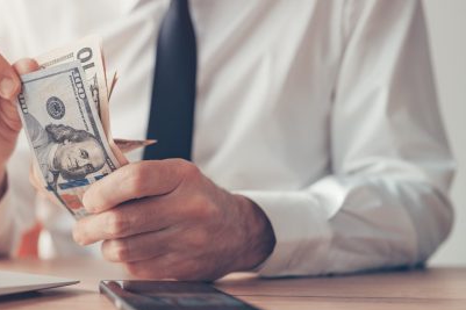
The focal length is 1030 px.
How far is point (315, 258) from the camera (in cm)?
94.3
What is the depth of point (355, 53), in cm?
116.5
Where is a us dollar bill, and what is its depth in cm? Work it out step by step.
Position in the image: (65, 132)
Edge pixels: (49, 67), (86, 214)
Span in the image = sqrt((86 - 49)^2 + (214 - 67)^2) = 152 px
Real span: about 12.1 cm
Distance = focal length * real span / span in the image = 1030 * 12.1 / 152 = 82.0 cm
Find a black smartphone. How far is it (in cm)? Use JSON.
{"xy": [181, 305], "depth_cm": 65.0}
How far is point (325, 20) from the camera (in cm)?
118.5
